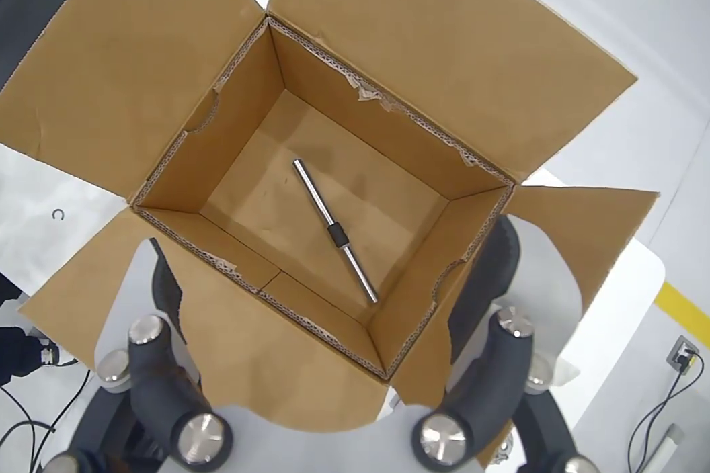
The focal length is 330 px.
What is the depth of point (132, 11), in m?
0.240
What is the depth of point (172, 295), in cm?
9.8
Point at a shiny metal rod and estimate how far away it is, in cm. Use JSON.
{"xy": [333, 226], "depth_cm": 44.2}
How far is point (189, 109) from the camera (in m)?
0.302
